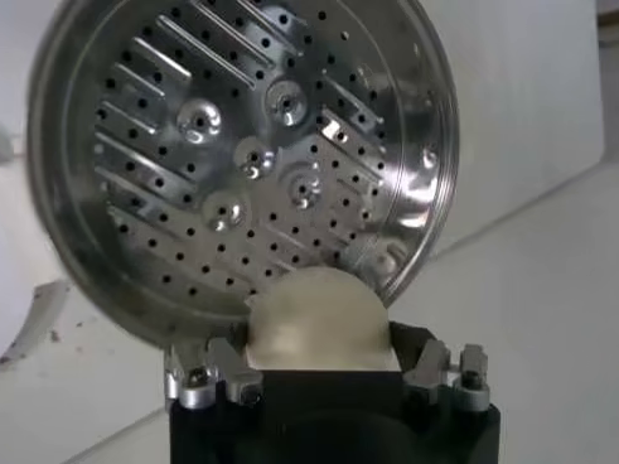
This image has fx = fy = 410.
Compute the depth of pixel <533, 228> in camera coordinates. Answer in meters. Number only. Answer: 0.609
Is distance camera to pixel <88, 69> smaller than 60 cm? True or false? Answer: True
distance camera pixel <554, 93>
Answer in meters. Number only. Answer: 0.630
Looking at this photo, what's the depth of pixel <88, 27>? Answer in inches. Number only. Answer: 10.0
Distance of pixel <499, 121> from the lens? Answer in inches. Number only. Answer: 23.9
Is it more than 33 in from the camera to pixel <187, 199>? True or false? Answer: False
